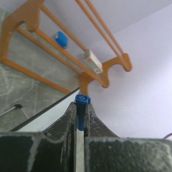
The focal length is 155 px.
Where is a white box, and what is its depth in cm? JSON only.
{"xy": [93, 61], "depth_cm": 66.7}
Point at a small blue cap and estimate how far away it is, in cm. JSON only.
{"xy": [82, 99], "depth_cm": 13.7}
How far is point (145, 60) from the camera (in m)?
0.836
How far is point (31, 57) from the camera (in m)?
0.615
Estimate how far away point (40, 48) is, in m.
0.684
